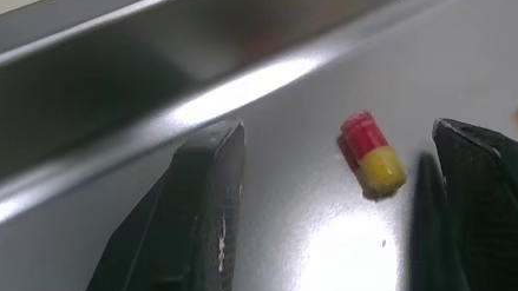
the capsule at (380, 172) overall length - 1.9 cm
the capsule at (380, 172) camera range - 9.9 cm
